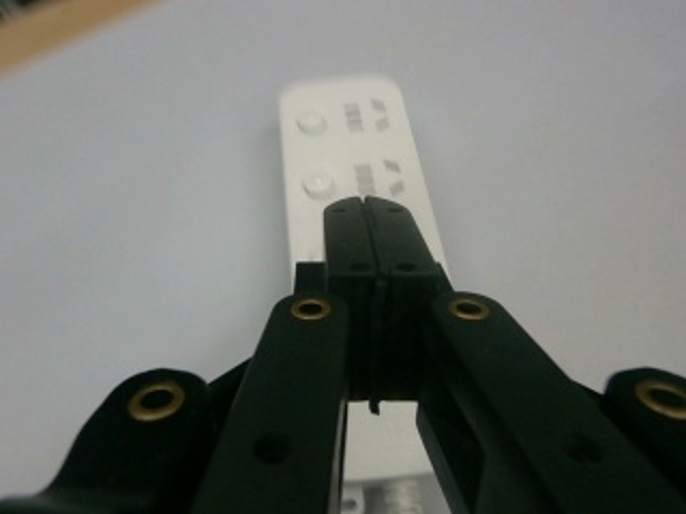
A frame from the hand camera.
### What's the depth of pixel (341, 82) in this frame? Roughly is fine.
284 millimeters

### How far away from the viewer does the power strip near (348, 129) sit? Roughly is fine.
260 millimeters

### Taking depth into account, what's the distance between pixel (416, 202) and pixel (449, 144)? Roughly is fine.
81 millimeters

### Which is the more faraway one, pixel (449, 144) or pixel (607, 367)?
Pixel (449, 144)

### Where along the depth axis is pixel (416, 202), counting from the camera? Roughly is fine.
231 millimeters

